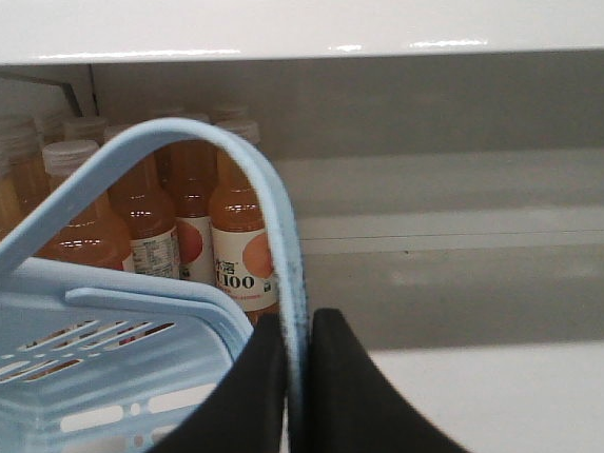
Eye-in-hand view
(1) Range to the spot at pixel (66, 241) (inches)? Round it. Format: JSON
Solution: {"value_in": 15}
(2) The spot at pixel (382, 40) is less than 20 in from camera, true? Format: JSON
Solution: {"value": true}
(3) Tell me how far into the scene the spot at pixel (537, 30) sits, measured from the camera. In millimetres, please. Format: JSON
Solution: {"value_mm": 226}
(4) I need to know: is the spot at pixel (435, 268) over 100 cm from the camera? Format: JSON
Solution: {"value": false}
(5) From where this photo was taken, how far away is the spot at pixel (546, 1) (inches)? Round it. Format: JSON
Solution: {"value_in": 9}
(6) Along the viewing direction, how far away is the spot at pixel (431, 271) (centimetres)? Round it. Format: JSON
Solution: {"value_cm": 61}
